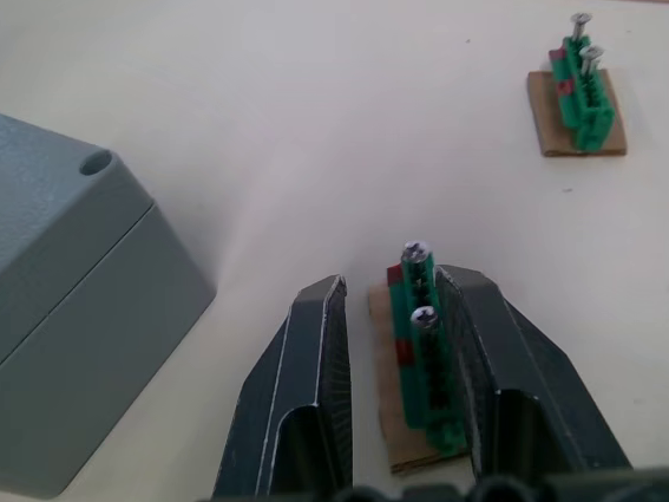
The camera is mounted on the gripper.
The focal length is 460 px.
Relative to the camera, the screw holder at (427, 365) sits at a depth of 0.097 metres.
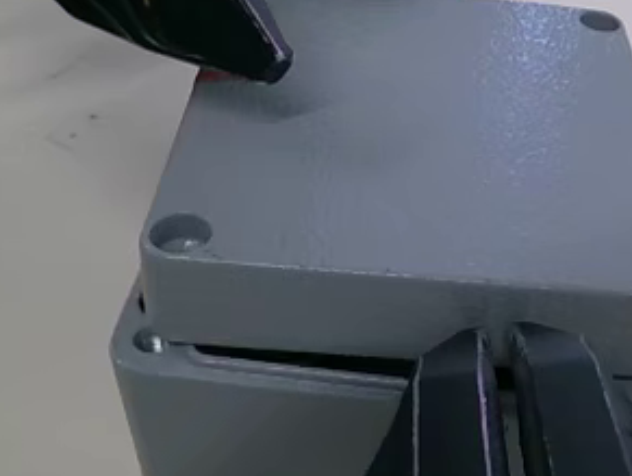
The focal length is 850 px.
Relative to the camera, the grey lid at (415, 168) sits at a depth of 0.110 metres.
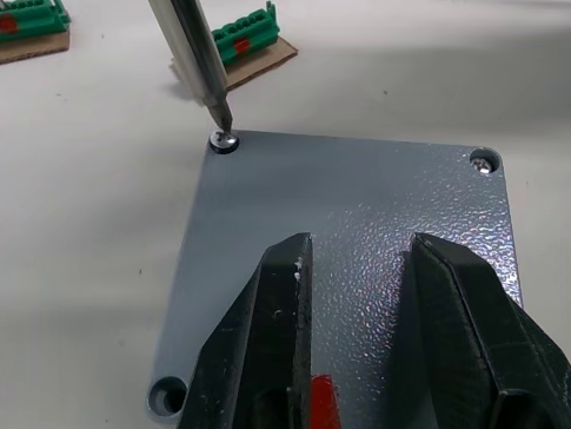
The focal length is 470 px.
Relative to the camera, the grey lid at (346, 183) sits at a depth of 0.112 metres.
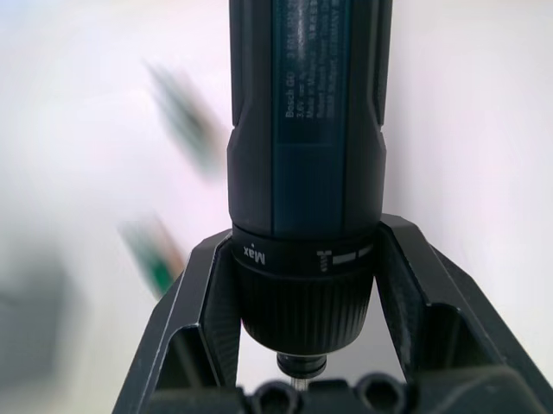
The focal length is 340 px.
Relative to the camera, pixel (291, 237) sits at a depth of 0.071 metres.
